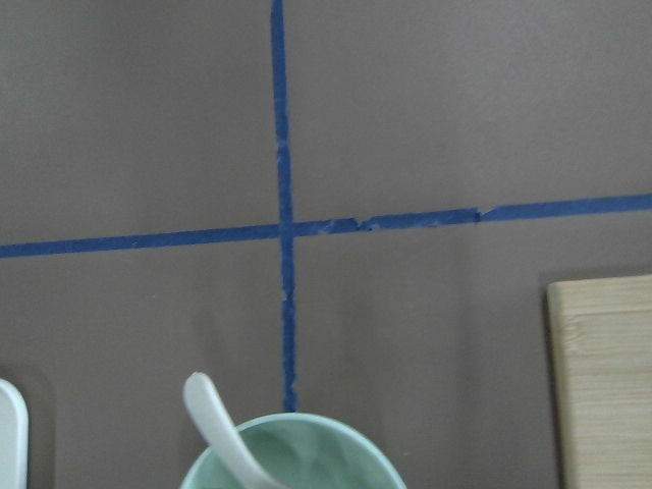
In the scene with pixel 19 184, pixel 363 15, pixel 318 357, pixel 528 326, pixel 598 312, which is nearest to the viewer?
pixel 598 312

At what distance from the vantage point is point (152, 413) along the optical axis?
1.074 feet

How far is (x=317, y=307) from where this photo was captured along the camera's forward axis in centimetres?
31.6

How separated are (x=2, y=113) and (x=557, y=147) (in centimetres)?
41.9

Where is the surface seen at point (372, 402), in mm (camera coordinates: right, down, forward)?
(29, 103, 303)

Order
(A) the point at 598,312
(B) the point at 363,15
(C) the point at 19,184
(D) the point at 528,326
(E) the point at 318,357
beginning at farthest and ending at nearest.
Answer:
(C) the point at 19,184 → (B) the point at 363,15 → (E) the point at 318,357 → (D) the point at 528,326 → (A) the point at 598,312

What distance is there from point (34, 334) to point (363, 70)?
30.9 centimetres

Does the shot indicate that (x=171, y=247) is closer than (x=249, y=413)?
No

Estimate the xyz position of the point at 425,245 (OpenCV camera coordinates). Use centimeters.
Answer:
(6.4, 0.1, 30.9)

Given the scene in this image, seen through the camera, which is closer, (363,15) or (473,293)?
(473,293)

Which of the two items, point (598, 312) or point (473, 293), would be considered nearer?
point (598, 312)

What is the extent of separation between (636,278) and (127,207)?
338 mm

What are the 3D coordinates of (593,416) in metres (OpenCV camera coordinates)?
(0.150, 0.098, 0.264)

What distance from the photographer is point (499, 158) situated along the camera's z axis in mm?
307

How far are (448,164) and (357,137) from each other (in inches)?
2.55

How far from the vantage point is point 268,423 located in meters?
0.259

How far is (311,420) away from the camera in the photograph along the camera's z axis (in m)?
0.252

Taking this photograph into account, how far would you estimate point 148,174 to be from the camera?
1.144 feet

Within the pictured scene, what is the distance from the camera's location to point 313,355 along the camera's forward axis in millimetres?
313

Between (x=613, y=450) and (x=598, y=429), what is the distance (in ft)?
0.044

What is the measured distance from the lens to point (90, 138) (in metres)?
0.361

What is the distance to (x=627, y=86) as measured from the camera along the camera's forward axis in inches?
11.75

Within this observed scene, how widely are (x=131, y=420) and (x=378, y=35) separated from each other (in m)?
0.321
